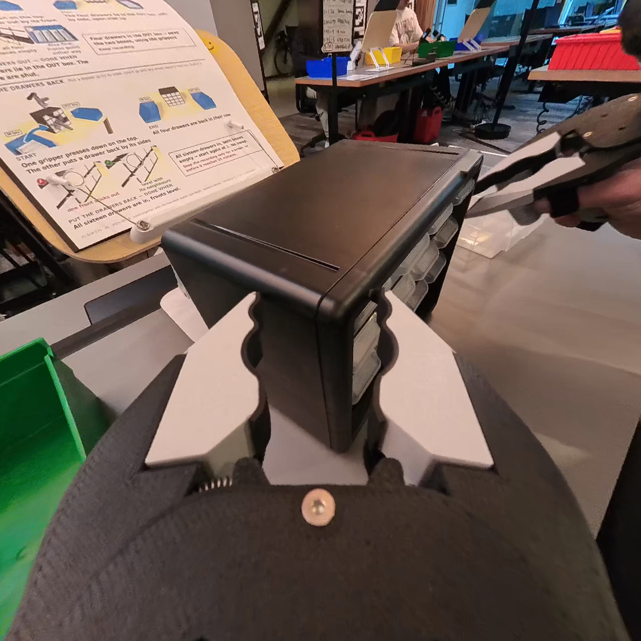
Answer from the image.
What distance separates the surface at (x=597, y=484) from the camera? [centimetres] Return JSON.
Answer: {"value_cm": 24.9}
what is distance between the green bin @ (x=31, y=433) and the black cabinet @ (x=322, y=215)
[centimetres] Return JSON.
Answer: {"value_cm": 42.4}
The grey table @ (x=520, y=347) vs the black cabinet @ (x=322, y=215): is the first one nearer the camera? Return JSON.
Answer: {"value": false}
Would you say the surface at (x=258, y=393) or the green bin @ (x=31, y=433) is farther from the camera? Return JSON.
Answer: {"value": "green bin @ (x=31, y=433)"}
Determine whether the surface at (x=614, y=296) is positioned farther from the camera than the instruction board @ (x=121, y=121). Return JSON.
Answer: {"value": true}
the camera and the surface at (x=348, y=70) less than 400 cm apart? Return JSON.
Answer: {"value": true}
